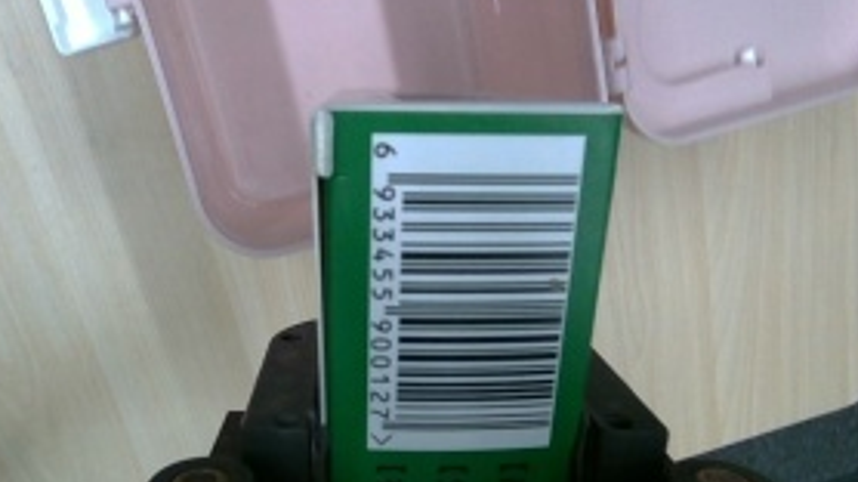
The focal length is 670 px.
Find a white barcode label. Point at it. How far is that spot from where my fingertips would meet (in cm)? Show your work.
Where the fingertips would meet: pixel (416, 372), depth ≈ 11.2 cm
White barcode label: pixel (476, 193), depth ≈ 6.8 cm
Forward = object depth - fingertip depth = 6.8 - 11.2 = -4.4 cm
Right of the fingertips ≈ 0.3 cm
Down from the fingertips ≈ -2.1 cm
Distance = √(forward² + right² + down²) = √((-4.4)² + 0.3² + (-2.1)²) = 4.9 cm
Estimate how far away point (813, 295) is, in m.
0.437
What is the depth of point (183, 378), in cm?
39.1
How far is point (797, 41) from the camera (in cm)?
29.6
